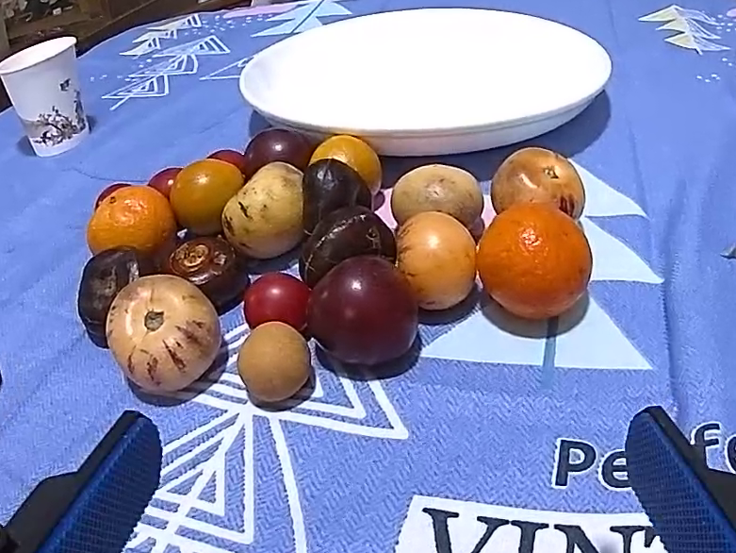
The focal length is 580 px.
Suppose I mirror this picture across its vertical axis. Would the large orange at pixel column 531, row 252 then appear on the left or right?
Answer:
left
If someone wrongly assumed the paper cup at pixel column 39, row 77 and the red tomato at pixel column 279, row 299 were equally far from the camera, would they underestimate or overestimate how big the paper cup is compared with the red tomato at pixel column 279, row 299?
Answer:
underestimate
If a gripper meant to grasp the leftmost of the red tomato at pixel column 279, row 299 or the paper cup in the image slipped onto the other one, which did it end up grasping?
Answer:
the red tomato
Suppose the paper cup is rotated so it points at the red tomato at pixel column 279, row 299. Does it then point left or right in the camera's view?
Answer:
right
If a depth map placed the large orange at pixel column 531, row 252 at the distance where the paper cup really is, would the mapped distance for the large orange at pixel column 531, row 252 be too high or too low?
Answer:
too high
